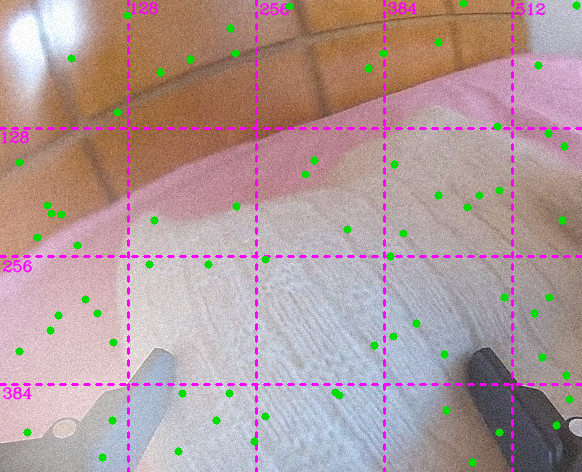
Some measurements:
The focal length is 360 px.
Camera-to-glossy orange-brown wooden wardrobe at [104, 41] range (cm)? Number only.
42.1
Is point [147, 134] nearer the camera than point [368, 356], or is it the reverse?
point [368, 356]
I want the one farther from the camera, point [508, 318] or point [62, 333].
point [62, 333]
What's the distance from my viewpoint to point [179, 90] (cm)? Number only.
50.4
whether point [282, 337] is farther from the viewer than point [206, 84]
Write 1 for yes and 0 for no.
0
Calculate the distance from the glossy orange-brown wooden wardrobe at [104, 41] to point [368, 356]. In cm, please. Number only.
54.5
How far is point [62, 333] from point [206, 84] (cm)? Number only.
41.5
